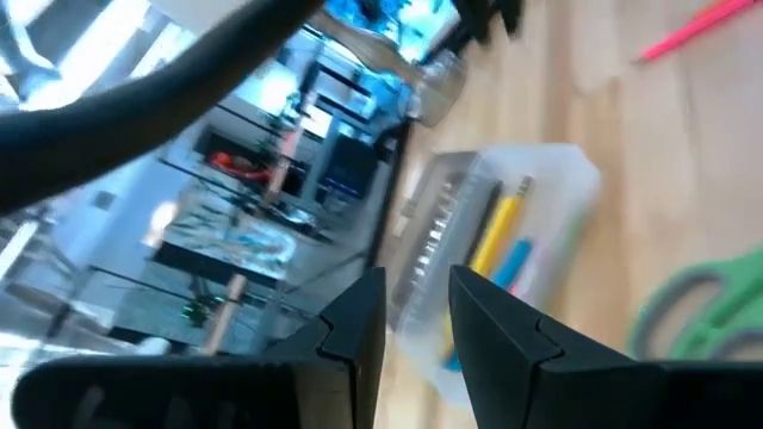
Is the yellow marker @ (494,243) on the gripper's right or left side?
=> right
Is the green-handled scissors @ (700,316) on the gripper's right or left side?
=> right
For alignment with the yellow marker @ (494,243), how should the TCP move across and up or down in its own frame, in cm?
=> 9.1 to the right, then 8.9 down
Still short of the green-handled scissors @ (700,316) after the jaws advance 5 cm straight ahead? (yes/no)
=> yes
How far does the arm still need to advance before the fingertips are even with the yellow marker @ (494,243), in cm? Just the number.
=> 23.3
